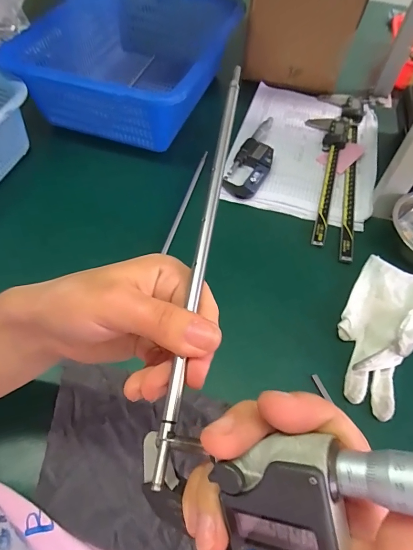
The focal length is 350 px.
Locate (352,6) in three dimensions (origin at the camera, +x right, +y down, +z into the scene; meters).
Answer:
(0.225, -0.412, 0.562)

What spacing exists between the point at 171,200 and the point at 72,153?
0.170 meters

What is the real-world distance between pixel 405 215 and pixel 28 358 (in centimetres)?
44.3

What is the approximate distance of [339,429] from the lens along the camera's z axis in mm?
119

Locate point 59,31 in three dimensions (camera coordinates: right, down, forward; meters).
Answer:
(-0.228, -0.375, 0.567)

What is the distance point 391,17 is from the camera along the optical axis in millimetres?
811

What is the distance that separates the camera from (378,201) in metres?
0.468

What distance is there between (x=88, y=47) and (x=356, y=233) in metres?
0.539

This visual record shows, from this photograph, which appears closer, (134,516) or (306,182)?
(134,516)

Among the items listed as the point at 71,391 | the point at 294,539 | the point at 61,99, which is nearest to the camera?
the point at 294,539

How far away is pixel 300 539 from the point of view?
0.373 feet

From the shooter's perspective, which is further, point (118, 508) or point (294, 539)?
point (118, 508)

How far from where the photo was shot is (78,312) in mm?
170

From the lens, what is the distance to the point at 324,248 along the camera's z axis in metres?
0.453

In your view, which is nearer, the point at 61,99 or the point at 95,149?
the point at 61,99

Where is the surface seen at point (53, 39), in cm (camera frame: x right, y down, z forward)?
(-23.5, -36.1, 56.1)

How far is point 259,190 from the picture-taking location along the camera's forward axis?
0.504m

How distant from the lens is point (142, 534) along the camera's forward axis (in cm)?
26.6

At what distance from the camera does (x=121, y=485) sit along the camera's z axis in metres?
0.282

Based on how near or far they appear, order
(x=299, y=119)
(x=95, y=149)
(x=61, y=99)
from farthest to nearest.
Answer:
1. (x=299, y=119)
2. (x=95, y=149)
3. (x=61, y=99)

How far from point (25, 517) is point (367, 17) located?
102.8cm

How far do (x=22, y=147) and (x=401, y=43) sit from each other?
61.2 centimetres

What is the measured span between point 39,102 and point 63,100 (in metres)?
0.046
